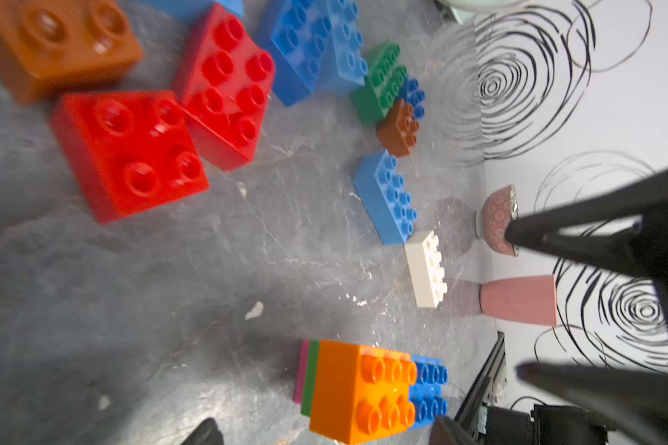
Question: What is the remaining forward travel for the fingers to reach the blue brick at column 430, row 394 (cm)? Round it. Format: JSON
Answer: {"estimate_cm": 5}

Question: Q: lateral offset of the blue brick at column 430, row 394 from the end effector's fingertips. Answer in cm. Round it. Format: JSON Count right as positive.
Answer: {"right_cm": 6}

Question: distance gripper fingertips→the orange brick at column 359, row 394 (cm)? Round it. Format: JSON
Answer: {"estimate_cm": 2}

